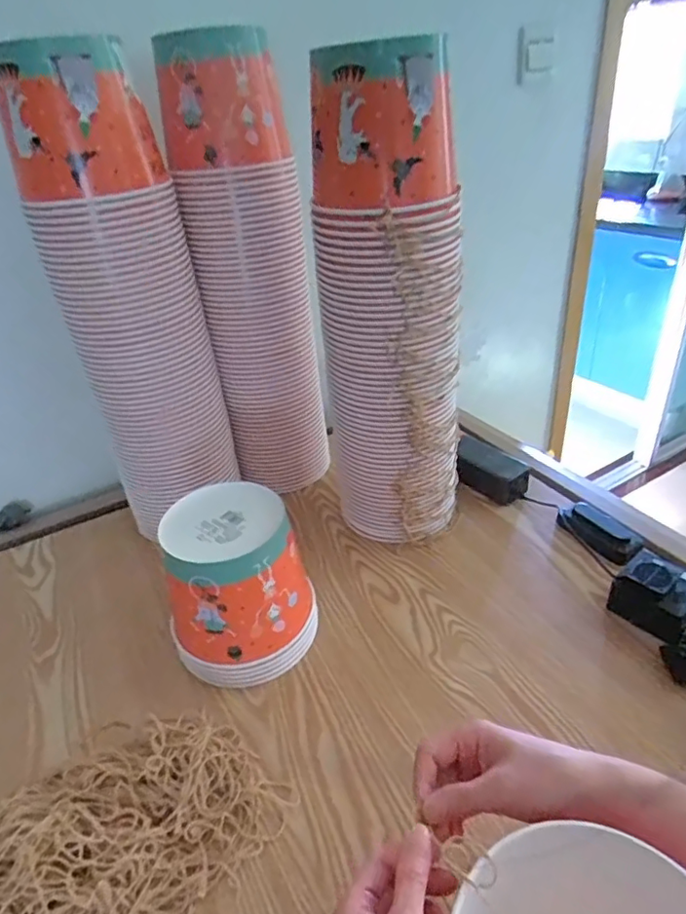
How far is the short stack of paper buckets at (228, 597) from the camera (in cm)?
60.9
